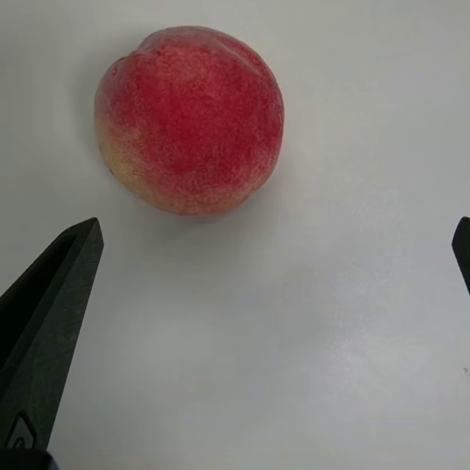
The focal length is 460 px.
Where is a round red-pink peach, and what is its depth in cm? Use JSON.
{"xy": [189, 119], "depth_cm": 14.9}
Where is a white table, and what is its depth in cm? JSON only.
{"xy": [345, 349], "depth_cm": 23.9}
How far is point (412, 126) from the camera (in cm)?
24.0
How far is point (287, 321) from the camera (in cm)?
23.6
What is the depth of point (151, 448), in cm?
23.2
